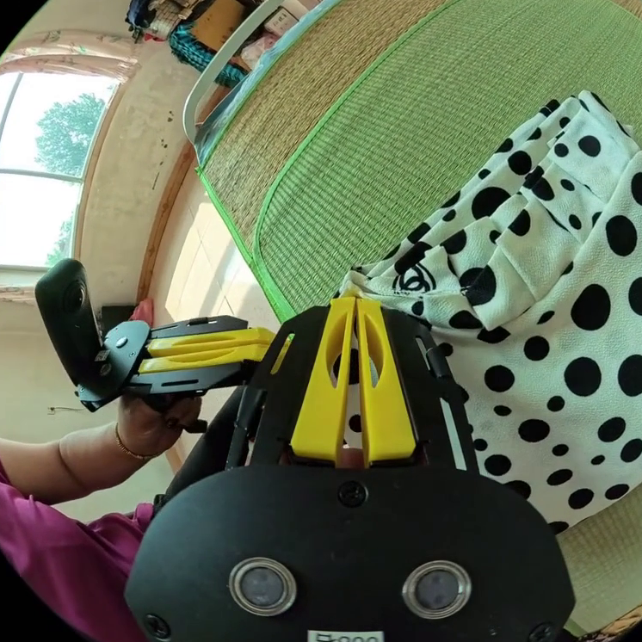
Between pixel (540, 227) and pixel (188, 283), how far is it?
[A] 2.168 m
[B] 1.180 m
[A] 2.168 m
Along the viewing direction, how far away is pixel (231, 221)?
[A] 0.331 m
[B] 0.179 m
[A] 0.331 m
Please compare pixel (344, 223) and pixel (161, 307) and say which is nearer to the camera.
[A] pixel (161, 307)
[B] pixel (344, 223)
[B] pixel (344, 223)
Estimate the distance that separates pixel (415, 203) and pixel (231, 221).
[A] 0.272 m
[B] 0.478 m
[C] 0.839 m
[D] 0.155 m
[A] 0.272 m
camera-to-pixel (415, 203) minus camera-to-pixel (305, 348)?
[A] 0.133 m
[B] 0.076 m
[B] 0.076 m
